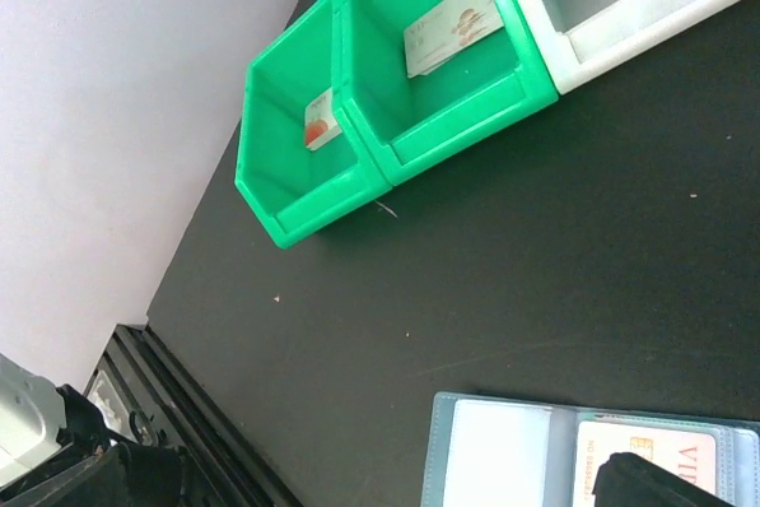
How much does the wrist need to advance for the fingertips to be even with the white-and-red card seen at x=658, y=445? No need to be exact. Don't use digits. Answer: Nine centimetres
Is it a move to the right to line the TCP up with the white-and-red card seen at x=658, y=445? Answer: Yes
